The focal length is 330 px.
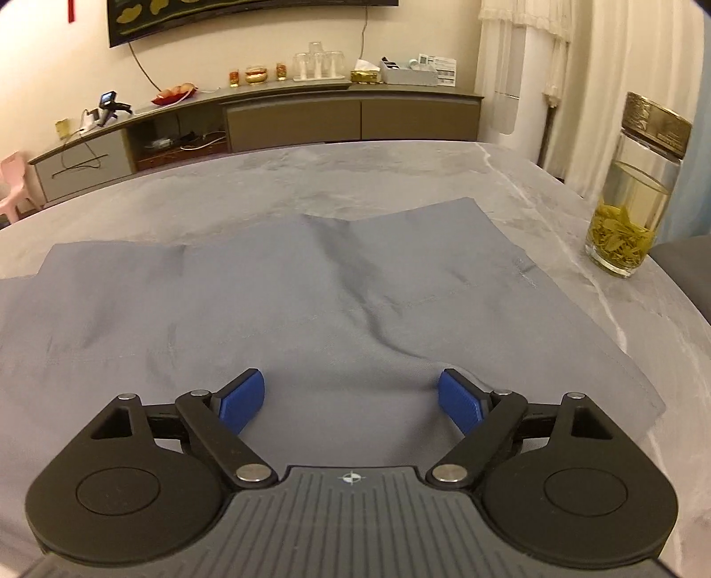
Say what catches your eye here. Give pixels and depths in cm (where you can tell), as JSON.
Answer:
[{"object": "table", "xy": [311, 178], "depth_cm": 39.1}, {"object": "gray cloth", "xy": [311, 289]}]

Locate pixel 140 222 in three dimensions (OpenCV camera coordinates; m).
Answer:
(-0.244, -0.090, 0.329)

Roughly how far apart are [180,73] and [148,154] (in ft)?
1.464

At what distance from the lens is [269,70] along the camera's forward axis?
131.5 centimetres

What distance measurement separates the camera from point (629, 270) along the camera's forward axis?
9.43 inches

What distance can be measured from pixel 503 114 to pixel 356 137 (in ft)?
2.322

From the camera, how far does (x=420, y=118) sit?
4.262 ft

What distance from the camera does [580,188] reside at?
1273mm

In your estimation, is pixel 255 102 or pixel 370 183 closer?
pixel 370 183

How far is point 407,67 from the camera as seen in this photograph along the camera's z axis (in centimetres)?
134.5

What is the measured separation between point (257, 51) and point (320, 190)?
143.5 cm

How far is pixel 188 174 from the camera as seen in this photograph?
0.418 m

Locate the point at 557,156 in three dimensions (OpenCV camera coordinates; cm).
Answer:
(104.5, -72.2, 134.2)

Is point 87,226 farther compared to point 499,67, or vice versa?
point 499,67

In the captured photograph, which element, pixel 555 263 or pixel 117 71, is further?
pixel 117 71

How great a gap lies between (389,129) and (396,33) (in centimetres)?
58.3

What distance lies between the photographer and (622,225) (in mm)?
220

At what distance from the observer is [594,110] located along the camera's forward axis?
103.1 centimetres
